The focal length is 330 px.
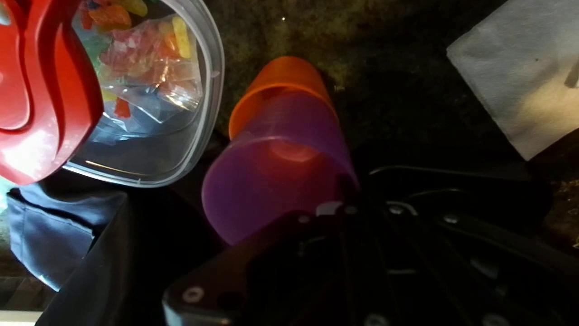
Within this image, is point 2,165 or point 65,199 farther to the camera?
point 65,199

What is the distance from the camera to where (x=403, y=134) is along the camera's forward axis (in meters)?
0.322

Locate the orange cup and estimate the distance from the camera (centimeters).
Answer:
(290, 72), 23.2 centimeters

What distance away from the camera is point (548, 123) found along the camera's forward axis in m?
0.304

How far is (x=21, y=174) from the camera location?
24.7cm

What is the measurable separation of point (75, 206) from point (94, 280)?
119 mm

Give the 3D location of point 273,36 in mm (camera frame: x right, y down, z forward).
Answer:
(-15, -104, 272)

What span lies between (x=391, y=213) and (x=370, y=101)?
19.5cm

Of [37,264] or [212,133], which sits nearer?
[212,133]

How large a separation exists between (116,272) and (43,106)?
15.9 cm

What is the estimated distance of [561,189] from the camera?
0.354 m

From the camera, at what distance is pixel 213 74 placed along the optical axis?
20.4cm

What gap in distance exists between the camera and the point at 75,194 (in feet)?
1.097

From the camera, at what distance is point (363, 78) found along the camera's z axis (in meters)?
0.290

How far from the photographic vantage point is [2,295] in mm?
498

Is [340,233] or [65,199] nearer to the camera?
[340,233]

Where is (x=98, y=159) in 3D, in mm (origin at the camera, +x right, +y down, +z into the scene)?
(-154, -4, 266)

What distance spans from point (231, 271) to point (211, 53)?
146 mm
